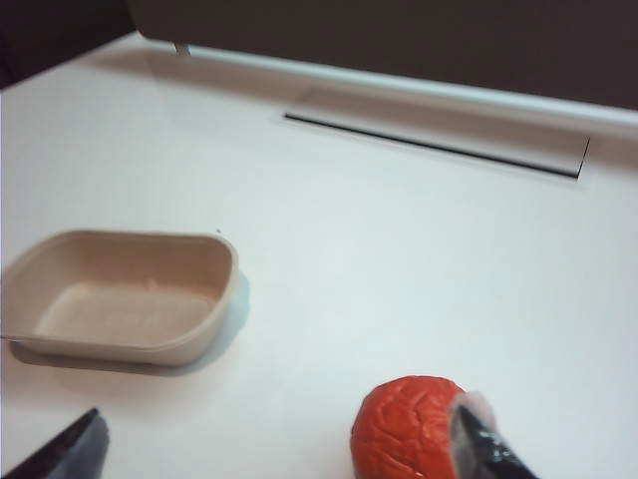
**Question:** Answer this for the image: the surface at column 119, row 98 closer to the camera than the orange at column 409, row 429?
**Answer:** Nope

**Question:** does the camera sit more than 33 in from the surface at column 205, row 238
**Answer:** Nope

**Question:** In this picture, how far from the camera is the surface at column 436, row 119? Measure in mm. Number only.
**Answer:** 591

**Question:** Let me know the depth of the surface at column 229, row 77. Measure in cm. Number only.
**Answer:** 75

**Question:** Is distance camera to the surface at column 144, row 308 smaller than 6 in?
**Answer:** Nope

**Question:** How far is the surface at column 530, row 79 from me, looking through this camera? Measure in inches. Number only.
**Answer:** 22

